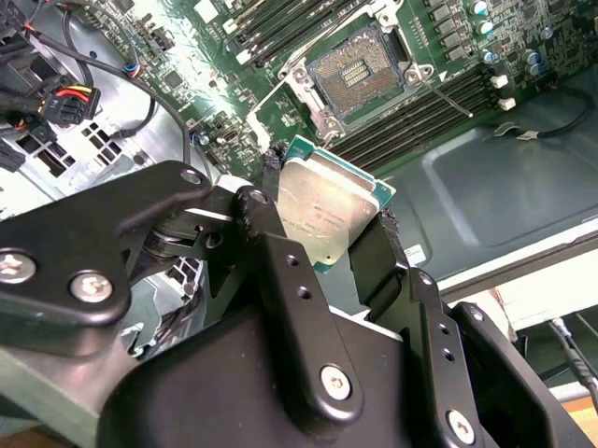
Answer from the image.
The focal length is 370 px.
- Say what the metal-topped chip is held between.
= the black gripper fingers
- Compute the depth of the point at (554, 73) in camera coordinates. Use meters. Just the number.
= 0.279
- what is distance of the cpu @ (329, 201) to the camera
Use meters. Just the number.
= 0.145
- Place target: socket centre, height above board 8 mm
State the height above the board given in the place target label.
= 8 mm
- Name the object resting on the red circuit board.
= The large circuit board in view is green, not red.
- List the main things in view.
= black gripper, cpu, green motherboard, cpu socket, memory slots, cables, metal case
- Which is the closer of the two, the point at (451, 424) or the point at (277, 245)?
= point at (451, 424)
